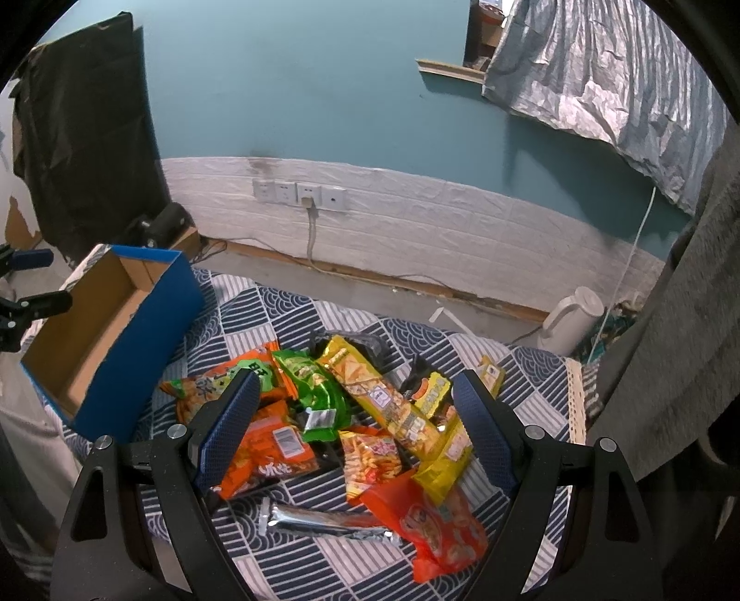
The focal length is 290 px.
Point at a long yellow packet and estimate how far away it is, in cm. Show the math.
Position in the image: (407, 424)
Edge pixels: (368, 413), (393, 387)
Size in pixels = √((393 − 368)² + (413 − 387)²) = 36 px
Physical size ≈ 4.0 cm
Depth = focal length × physical size / size in pixels = 290 × 4.0 / 36 = 32.2 cm
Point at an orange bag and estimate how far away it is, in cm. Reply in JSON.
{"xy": [435, 535], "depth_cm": 21.6}
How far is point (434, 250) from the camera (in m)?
0.882
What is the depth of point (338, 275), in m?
1.046
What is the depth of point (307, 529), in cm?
22.6
